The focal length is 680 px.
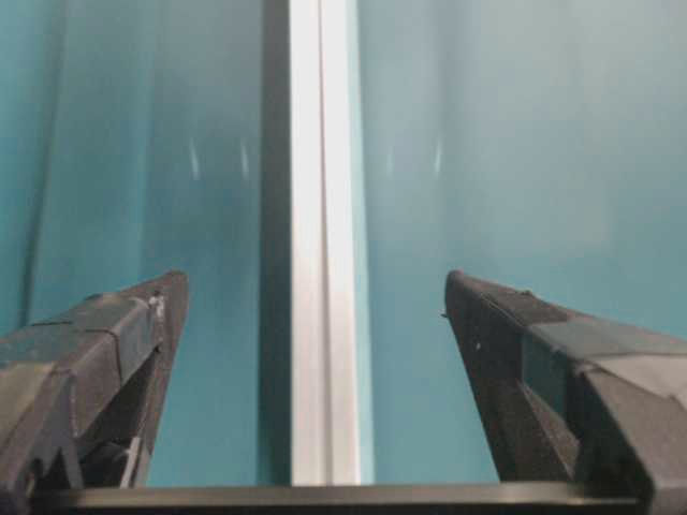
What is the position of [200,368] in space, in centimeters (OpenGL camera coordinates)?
(-7.5, -6.6, -38.9)

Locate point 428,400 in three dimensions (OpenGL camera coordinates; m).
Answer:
(0.055, -0.083, -0.383)

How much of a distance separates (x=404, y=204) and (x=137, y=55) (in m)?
0.216

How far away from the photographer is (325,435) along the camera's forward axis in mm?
327

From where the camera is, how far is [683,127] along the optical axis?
0.455 m

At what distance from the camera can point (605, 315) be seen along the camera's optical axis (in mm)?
401

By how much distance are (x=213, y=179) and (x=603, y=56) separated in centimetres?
28.6

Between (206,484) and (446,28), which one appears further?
(446,28)

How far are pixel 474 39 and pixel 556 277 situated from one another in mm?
185

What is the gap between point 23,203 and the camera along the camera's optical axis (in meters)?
0.431

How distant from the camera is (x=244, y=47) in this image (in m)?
0.480

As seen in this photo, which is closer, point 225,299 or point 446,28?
point 225,299

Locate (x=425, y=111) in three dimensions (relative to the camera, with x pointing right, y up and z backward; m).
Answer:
(0.064, 0.096, -0.460)

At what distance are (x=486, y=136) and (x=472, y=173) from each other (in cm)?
3.0

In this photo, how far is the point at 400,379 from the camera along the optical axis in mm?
387

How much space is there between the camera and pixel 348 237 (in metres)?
0.369

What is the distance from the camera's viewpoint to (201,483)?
1.191 feet

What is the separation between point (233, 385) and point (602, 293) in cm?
22.5

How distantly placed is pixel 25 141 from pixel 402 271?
0.262 meters

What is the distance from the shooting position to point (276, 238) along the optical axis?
1.385ft

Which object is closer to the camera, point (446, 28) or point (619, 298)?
point (619, 298)
